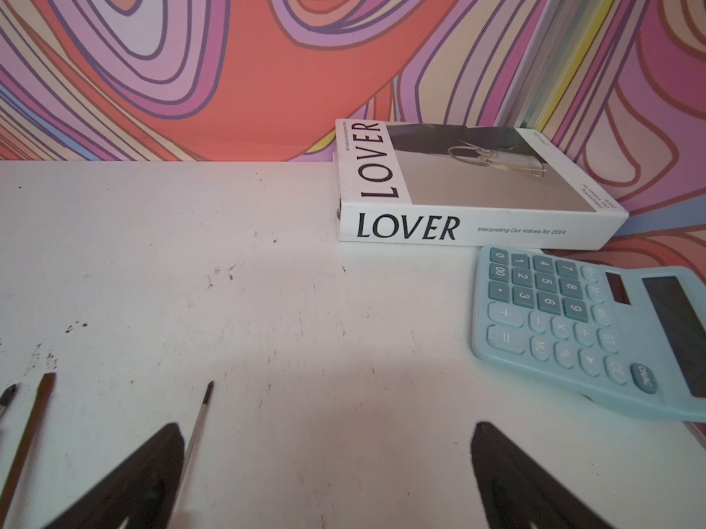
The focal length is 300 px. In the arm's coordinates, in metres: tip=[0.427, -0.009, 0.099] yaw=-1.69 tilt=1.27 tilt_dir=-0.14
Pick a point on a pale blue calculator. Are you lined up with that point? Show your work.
Pale blue calculator: pixel (629, 336)
Going straight down, the gripper lands at: (322, 501)
Gap right in the picture: about 0.210 m
Gap up in the picture: about 0.089 m
Picture right, in the arm's axes = (cos(yaw), sin(yaw)) = (cos(-1.69), sin(-1.69)) = (-0.119, -0.993)
Picture up, in the arm's axes = (-sin(yaw), cos(yaw)) = (0.993, -0.119)
Move = gap right * picture right + gap up * picture up = 0.210 * (-0.119, -0.993) + 0.089 * (0.993, -0.119) = (0.063, -0.219) m
Target = tip + move = (0.427, -0.009) + (0.063, -0.219) = (0.490, -0.228) m
Length of the move = sqrt(0.063^2 + (-0.219)^2) = 0.228 m
Lined up (within 0.02 m)? 0.228 >= 0.02, so no
